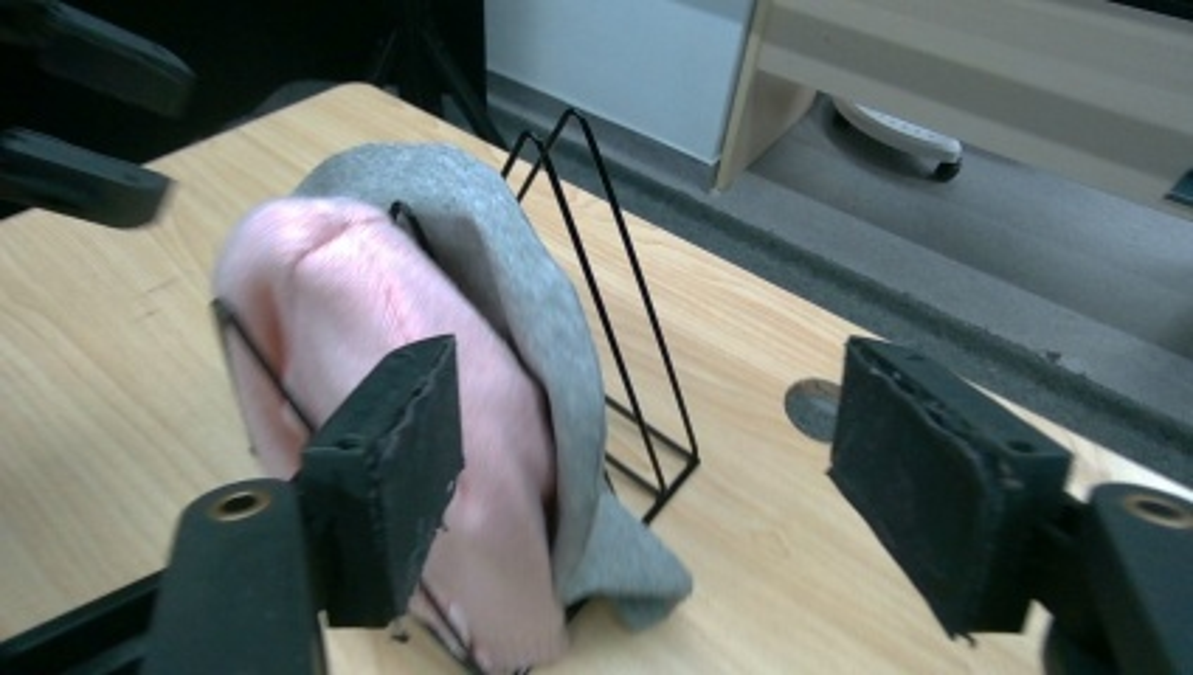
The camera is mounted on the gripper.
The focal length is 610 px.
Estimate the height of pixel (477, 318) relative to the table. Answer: ~17.7cm
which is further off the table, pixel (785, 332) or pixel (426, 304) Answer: pixel (426, 304)
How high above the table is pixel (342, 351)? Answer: ~17.7cm
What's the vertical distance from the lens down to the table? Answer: ~30.2cm
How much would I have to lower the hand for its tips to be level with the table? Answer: ~21.5cm
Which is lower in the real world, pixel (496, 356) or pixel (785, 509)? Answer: pixel (785, 509)
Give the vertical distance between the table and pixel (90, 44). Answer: ~20.3cm
